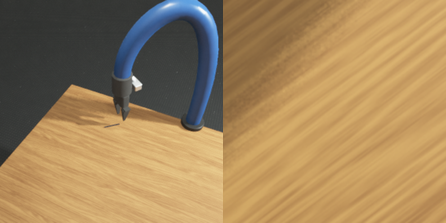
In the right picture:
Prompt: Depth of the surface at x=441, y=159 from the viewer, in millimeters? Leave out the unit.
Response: 177

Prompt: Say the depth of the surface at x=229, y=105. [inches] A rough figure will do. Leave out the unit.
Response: 7

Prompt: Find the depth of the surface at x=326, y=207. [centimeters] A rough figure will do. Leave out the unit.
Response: 17

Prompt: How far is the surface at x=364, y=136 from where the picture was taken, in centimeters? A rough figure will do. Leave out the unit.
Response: 17

